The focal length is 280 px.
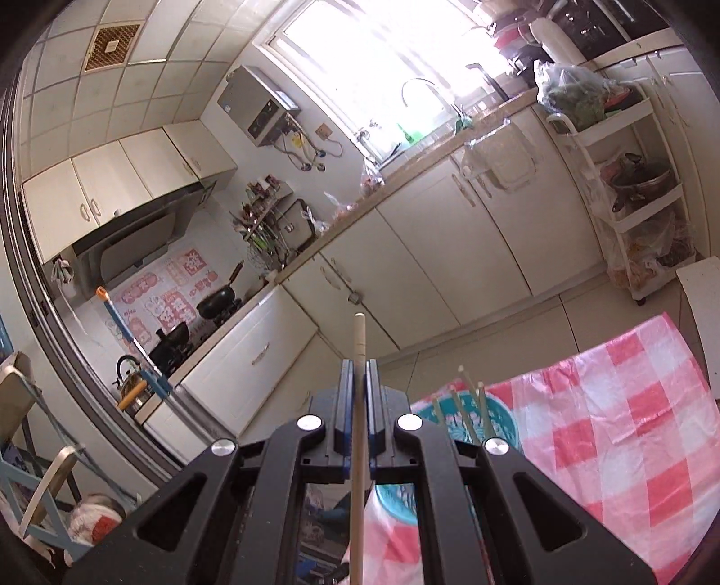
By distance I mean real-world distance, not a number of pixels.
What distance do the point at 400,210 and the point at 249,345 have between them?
2.917ft

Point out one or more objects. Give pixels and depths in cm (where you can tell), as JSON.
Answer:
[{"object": "single wooden chopstick", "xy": [359, 342]}, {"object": "white shelf cart", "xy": [630, 180]}, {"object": "basket", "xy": [464, 419], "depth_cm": 23.2}]

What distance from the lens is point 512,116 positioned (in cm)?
67.4

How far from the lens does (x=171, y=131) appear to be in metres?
1.398

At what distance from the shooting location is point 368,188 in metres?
1.336

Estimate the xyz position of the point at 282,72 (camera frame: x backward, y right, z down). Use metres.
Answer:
(-1.285, -0.500, -1.482)

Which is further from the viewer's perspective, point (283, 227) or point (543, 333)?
point (283, 227)

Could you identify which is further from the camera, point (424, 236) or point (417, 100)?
point (417, 100)

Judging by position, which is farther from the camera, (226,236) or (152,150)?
(226,236)

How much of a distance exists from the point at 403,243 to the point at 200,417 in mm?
957

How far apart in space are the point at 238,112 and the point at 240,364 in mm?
1543

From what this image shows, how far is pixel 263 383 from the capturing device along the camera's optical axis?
1.187 meters

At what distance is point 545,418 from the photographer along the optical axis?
282mm

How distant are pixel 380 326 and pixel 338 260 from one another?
1.324 ft

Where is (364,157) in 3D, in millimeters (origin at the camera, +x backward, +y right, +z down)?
(-1454, 25, -832)

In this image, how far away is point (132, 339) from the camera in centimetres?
46.4

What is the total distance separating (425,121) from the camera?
1.285 m

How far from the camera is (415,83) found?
116.9cm
